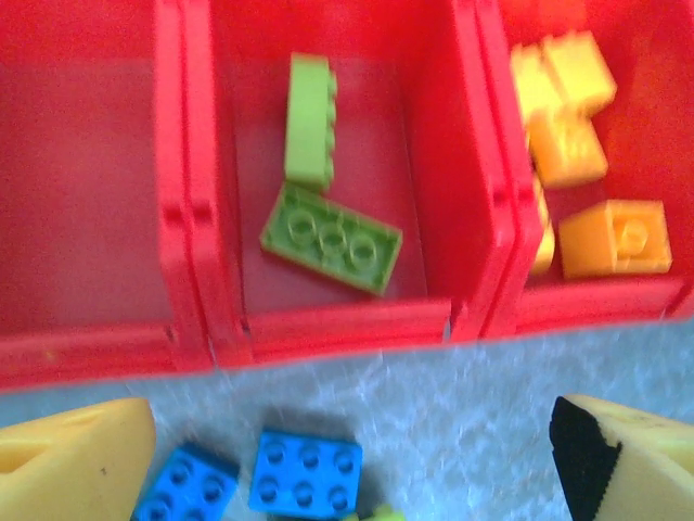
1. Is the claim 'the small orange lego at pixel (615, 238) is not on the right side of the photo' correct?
No
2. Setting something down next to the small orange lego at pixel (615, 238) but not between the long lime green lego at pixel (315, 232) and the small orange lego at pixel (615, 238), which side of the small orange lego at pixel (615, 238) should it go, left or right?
Right
